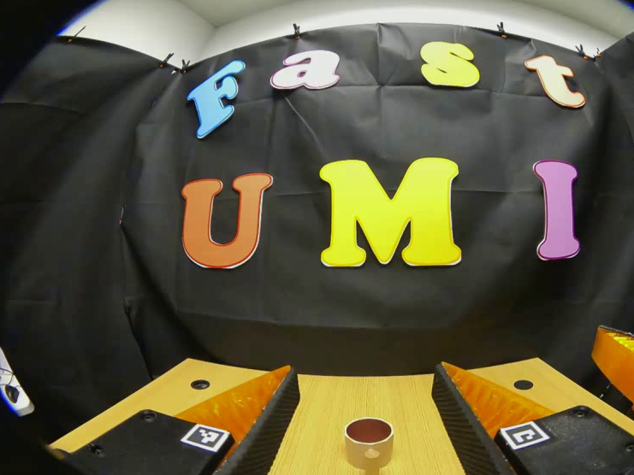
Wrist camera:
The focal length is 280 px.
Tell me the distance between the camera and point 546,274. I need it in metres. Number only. 0.499
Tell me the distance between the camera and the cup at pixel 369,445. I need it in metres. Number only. 0.249
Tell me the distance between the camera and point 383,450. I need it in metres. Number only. 0.253
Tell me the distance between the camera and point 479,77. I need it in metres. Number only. 0.564
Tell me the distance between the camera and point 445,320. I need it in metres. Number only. 0.564
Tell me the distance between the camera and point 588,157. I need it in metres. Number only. 0.437
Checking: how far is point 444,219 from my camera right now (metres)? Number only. 0.581
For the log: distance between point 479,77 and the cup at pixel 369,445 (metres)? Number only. 0.986
